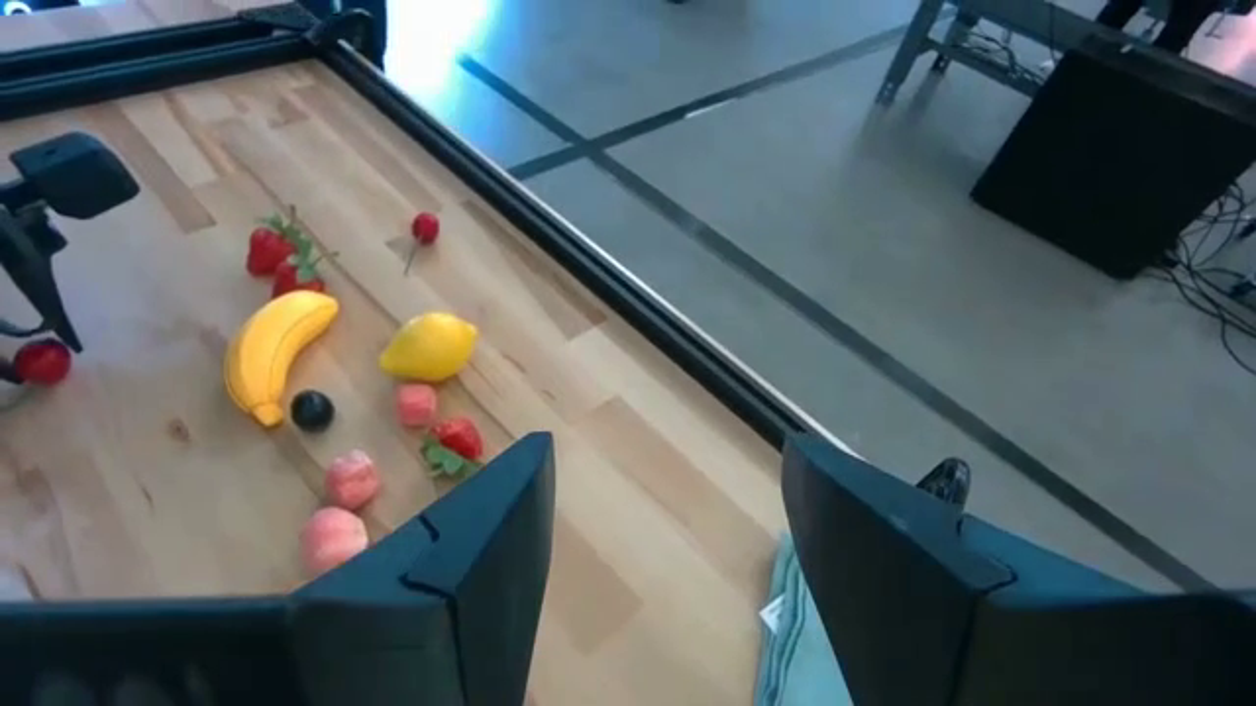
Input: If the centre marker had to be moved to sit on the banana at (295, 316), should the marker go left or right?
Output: left
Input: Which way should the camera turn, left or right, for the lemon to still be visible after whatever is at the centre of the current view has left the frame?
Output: left
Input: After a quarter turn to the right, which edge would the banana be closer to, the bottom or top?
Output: top
